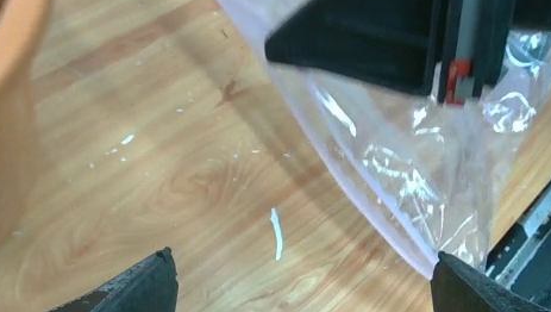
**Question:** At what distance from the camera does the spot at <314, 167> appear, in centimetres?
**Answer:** The camera is 34.8 cm from the spot at <314, 167>.

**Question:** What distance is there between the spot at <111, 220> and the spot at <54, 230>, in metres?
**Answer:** Around 0.030 m.

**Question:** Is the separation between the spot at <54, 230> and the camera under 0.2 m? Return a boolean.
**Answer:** False

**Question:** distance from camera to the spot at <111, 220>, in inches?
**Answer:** That's 11.6 in.

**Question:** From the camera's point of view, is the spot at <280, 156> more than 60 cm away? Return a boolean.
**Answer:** False

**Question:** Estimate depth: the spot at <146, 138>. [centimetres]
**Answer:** Estimated at 32.2 cm.

